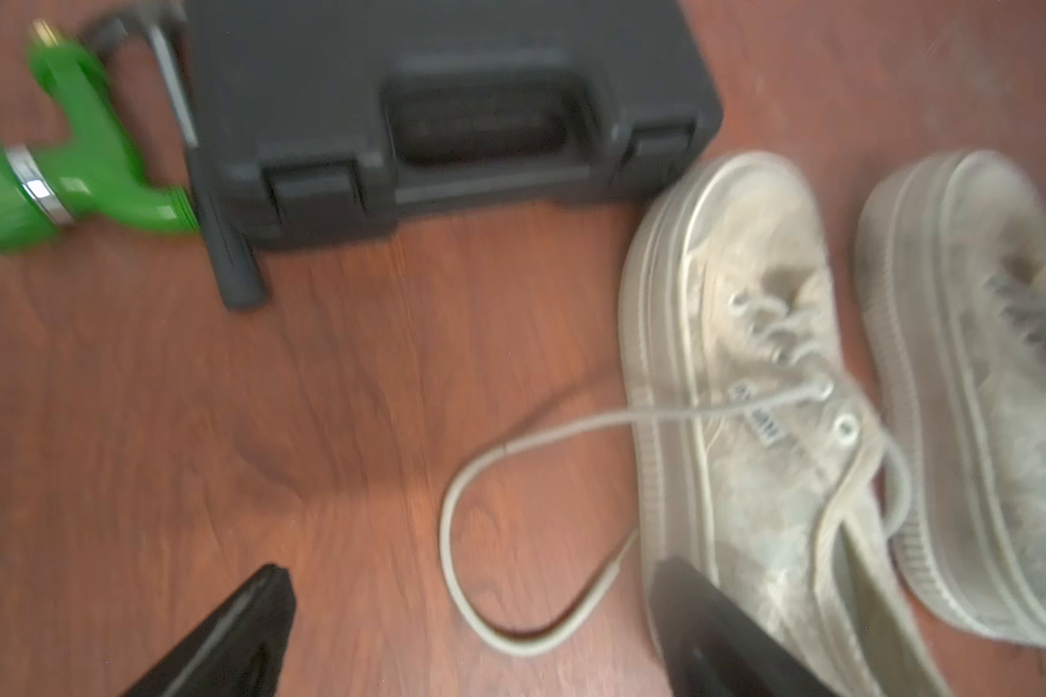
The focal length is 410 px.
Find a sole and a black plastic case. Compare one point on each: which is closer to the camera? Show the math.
Sole: pixel (954, 552), depth ≈ 20.3 cm
Black plastic case: pixel (401, 89), depth ≈ 17.6 cm
Depths: 17.6 < 20.3
Closer: black plastic case
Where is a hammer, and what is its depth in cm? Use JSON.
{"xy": [151, 18], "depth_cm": 21.4}
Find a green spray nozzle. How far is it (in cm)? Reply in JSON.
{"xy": [4, 197], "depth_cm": 16.5}
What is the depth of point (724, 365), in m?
0.18
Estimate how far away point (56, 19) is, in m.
0.23
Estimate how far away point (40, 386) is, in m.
0.19
